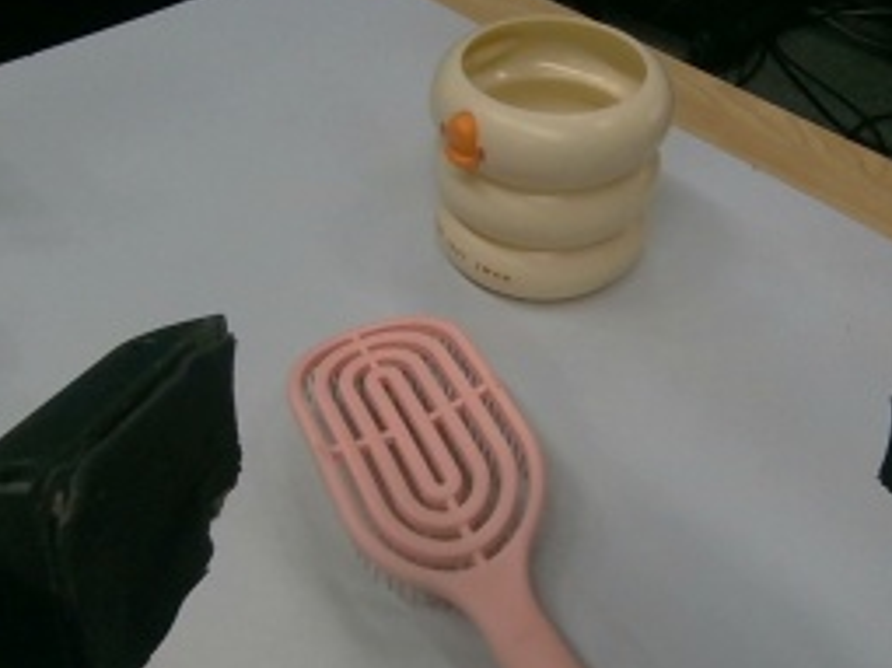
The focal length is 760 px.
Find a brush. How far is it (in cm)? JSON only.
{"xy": [428, 463], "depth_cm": 26.8}
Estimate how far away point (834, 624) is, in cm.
25.8
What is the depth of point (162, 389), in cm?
7.5
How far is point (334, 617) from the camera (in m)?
0.259
